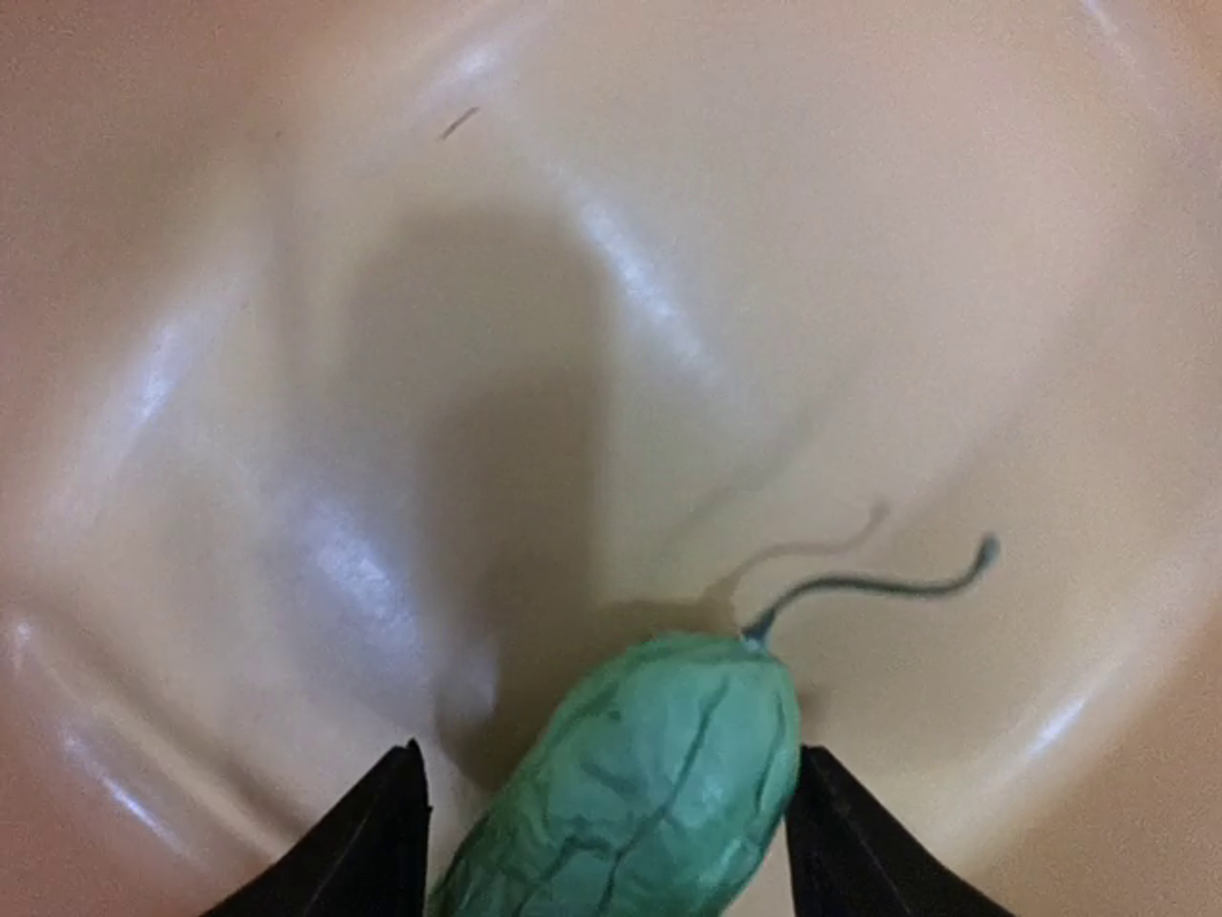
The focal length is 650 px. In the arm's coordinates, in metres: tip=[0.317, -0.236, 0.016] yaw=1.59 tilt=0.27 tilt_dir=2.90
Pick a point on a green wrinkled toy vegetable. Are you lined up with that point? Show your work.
Green wrinkled toy vegetable: at (646, 801)
Spot straight below the gripper: (607, 779)
Offset right in the picture: about 0.004 m
Offset up in the picture: about 0.011 m (measured in the arm's xy plane; from this camera angle, the point appears below the landing spot)
Picture right, in the arm's axes = (cos(yaw), sin(yaw)) = (cos(1.59), sin(1.59)) = (-0.019, 1.000)
Picture up, in the arm's axes = (-sin(yaw), cos(yaw)) = (-1.000, -0.019)
Move = offset right * picture right + offset up * picture up = 0.004 * (-0.019, 1.000) + 0.011 * (-1.000, -0.019) = (-0.011, 0.004) m
New position = tip + move = (0.317, -0.236) + (-0.011, 0.004) = (0.306, -0.232) m
Distance to move = sqrt((-0.011)^2 + 0.004^2) = 0.012 m
Lined up (within 0.02 m)? 0.012 < 0.02, so yes
